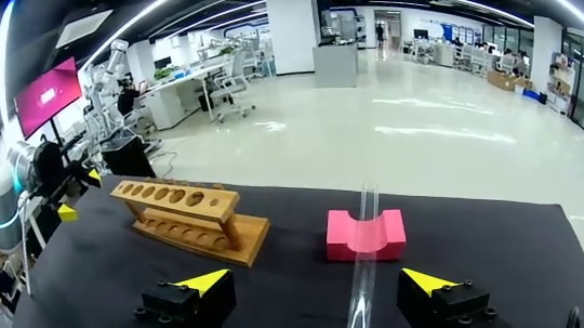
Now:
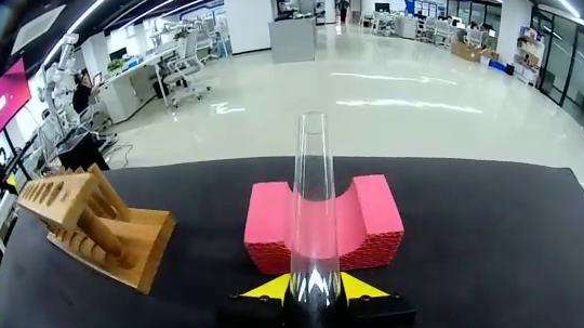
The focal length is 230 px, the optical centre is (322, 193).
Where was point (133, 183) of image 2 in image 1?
hidden
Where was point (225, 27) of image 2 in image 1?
[269, 47]
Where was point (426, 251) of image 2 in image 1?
[423, 253]
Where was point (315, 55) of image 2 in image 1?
[356, 82]
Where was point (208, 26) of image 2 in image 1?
[253, 45]
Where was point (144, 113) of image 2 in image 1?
[188, 123]
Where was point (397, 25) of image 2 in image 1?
[435, 52]
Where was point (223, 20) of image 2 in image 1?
[267, 39]
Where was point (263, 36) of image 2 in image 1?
[306, 58]
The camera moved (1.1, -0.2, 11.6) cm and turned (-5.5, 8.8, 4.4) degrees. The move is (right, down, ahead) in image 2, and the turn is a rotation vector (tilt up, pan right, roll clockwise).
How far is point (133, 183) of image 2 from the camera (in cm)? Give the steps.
Same point in image 1: hidden, so can't triangulate
Estimated depth ≈ 19.5 cm
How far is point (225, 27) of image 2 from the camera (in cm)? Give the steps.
Same point in image 1: (269, 47)
Lens distortion: too large to triangulate
Estimated depth ≈ 376.5 cm
